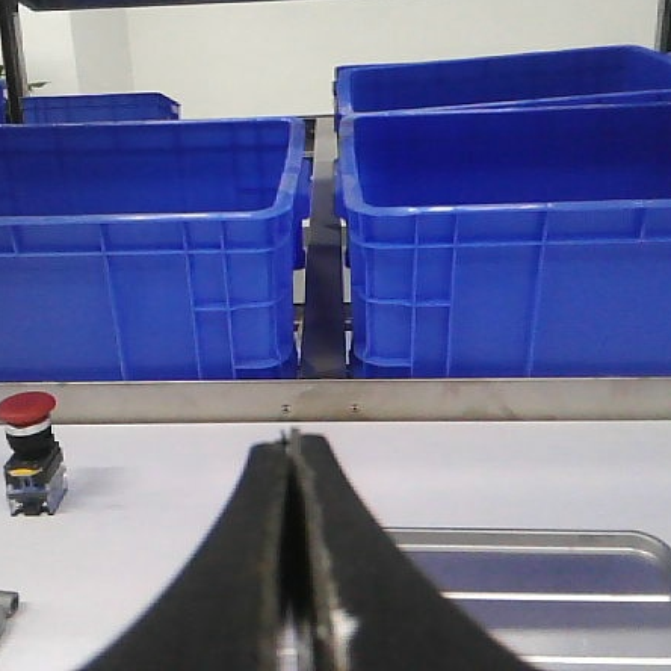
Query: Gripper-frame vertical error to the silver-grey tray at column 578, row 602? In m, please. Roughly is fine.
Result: Down by 0.22 m
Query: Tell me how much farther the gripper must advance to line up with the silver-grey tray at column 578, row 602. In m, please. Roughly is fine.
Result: Approximately 0.22 m
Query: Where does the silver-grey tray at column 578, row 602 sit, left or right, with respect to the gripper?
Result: Right
